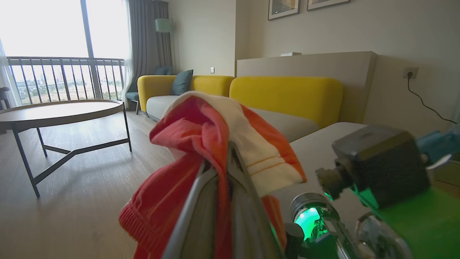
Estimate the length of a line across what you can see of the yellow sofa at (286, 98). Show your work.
Physical size ≈ 107.6 cm
Endpoints: (229, 93), (341, 104)
Size in the image = sqrt((341 - 229)^2 + (104 - 93)^2) = 113 px
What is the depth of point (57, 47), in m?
2.50
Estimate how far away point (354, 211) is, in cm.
38.4
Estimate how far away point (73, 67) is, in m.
2.69
